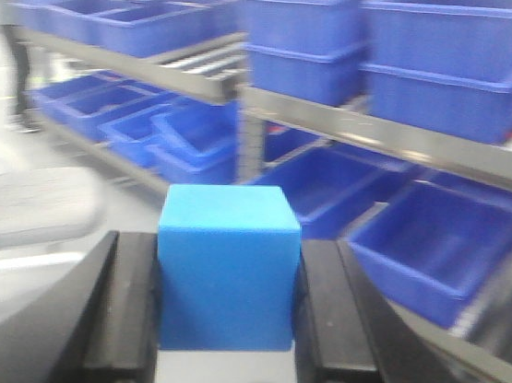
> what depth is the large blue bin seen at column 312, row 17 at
Approximately 44.2 inches
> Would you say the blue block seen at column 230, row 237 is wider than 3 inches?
No
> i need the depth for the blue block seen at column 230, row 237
Approximately 4.0 inches
